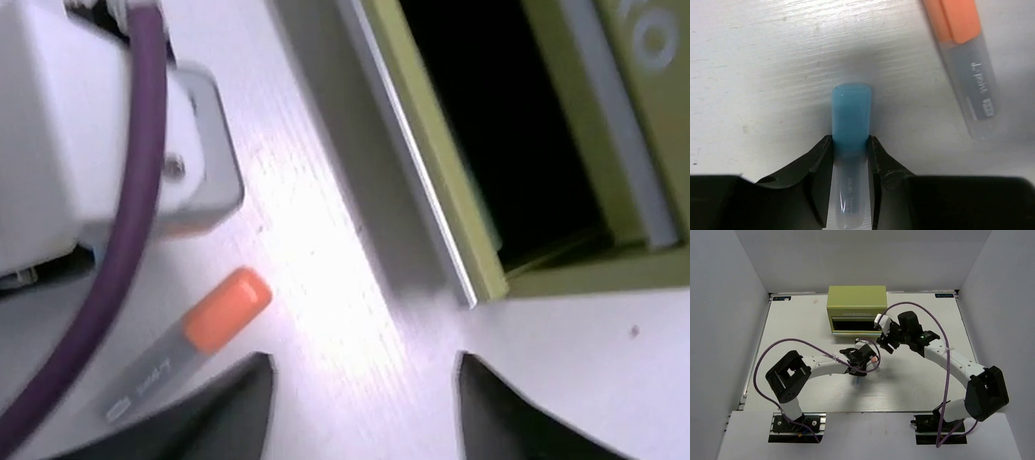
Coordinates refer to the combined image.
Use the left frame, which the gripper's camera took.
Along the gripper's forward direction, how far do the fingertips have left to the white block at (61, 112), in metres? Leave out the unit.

0.027

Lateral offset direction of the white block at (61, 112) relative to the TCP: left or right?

left

